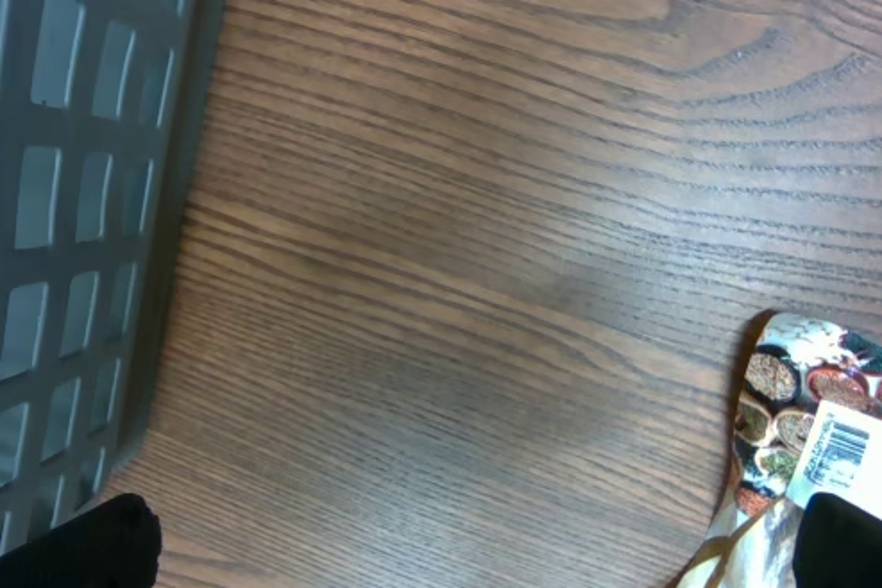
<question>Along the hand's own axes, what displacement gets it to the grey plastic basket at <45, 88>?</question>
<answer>Move the gripper 10.5 centimeters left, 6.2 centimeters up and 8.5 centimeters forward.</answer>
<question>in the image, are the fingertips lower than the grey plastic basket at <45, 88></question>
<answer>Yes.</answer>
